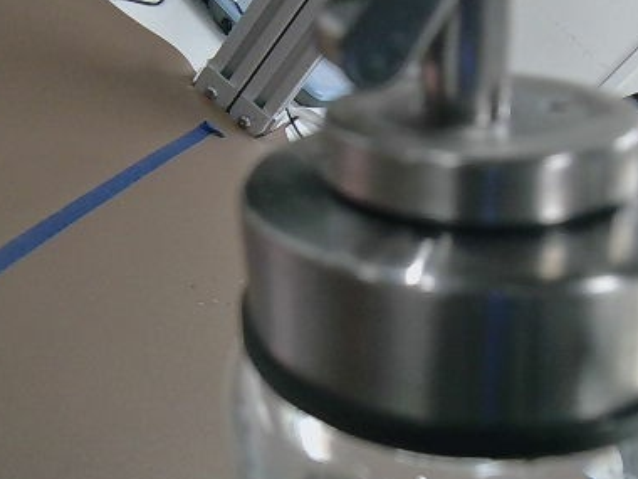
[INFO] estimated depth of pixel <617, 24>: 2.279 m
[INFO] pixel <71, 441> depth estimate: 0.331 m
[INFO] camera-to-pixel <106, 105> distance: 0.526 m
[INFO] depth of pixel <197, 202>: 0.512 m
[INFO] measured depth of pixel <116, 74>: 0.560 m
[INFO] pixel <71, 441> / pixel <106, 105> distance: 0.262 m
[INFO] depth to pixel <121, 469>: 0.335 m
